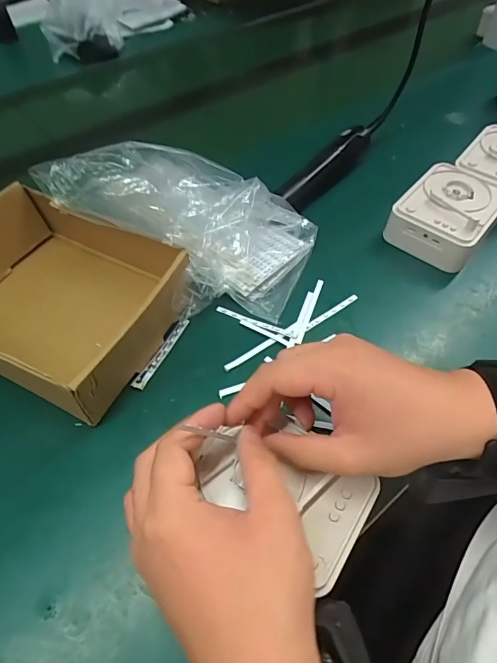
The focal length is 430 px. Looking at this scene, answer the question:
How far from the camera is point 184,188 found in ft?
1.55

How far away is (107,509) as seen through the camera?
1.087 ft

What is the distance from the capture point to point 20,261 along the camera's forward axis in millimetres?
474

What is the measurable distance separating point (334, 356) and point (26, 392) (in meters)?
0.29

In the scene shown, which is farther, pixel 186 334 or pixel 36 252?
pixel 36 252

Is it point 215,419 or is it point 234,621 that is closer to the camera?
point 234,621

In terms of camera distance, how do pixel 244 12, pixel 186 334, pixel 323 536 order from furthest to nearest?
pixel 244 12
pixel 186 334
pixel 323 536

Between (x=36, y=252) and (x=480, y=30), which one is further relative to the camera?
(x=480, y=30)

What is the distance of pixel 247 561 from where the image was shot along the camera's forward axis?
0.676 feet

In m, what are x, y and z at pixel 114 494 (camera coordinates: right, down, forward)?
(-0.106, 0.128, 0.338)

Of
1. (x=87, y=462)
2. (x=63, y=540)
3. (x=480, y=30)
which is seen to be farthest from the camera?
(x=480, y=30)

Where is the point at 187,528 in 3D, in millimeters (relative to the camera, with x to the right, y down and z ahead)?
(-30, 97, 212)

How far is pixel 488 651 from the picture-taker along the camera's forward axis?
0.28 meters

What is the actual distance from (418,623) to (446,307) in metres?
0.29

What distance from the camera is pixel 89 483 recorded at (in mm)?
343

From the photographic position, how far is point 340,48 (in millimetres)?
879

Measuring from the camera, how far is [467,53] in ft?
2.47

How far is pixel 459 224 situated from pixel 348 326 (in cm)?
16.9

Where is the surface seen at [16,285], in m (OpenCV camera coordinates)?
(-0.247, -0.049, 0.455)

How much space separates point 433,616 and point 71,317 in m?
0.42

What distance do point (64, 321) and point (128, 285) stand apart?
74 millimetres

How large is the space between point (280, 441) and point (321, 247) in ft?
0.88

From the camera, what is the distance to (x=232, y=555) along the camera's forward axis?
0.21 meters
